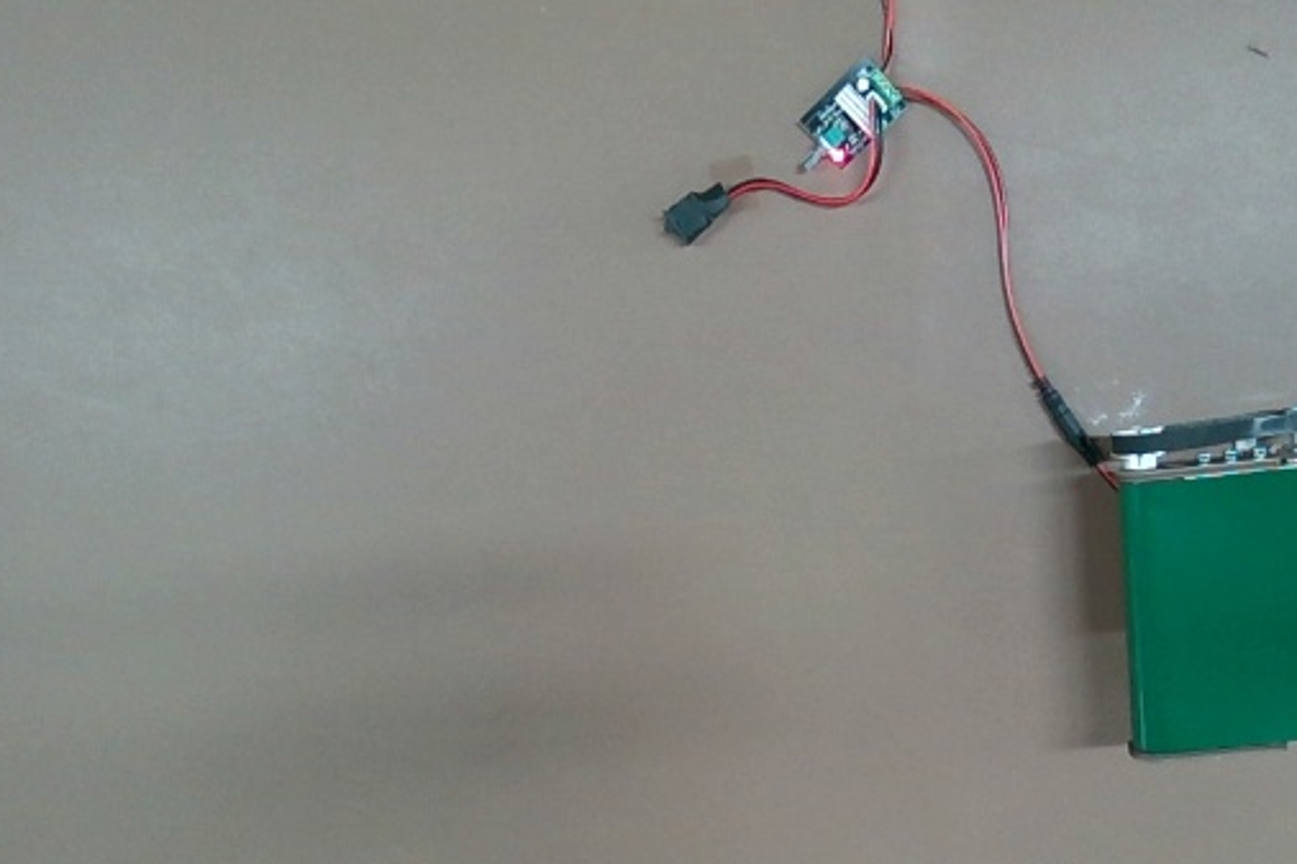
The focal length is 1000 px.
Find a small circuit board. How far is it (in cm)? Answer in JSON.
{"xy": [865, 98], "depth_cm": 53.8}
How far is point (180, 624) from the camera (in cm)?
60.7
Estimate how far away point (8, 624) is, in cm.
60.9
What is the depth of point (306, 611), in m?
0.604
